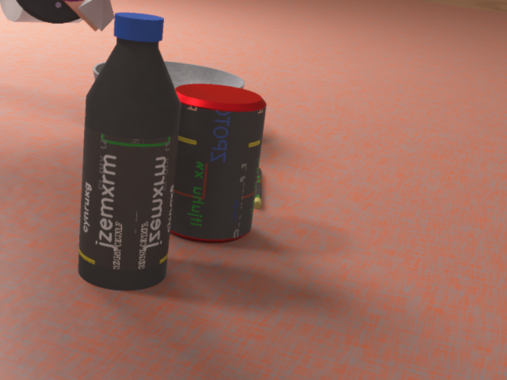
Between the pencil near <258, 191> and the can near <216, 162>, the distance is 5.5in.
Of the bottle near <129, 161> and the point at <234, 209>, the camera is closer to the bottle near <129, 161>.
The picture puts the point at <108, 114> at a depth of 18.0in.
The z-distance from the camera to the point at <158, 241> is 19.5in.
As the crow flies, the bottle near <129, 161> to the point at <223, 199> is 4.7in.
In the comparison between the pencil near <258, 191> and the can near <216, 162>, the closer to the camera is the can.
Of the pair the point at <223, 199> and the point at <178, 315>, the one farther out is the point at <223, 199>.
